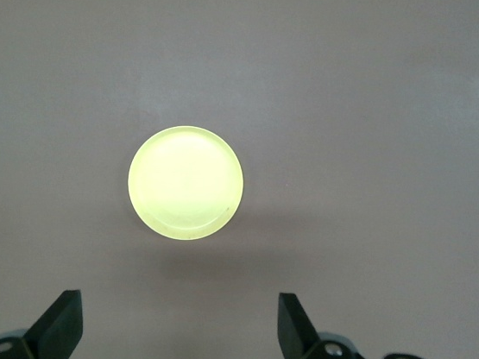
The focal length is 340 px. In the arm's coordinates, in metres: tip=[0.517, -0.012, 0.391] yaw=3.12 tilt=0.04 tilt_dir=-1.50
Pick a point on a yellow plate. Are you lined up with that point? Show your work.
Yellow plate: at (186, 182)
Going straight down, the gripper lands at: (197, 196)
Offset right in the image ≈ -0.017 m
Offset up in the image ≈ 0.024 m
Image right, in the arm's axes = (cos(yaw), sin(yaw)) = (cos(3.12), sin(3.12)) = (-1.000, 0.022)
Image up, in the arm's axes = (-sin(yaw), cos(yaw)) = (-0.022, -1.000)
Move = offset right · image right + offset up · image up = -0.017 · (-1.000, 0.022) + 0.024 · (-0.022, -1.000) = (0.016, -0.024) m
New position = tip + move = (0.517, -0.012) + (0.016, -0.024) = (0.533, -0.036) m
Distance to move = √(0.016² + (-0.024)²) = 0.029 m
Lined up (within 0.02 m)? 0.029 ≥ 0.02, so no
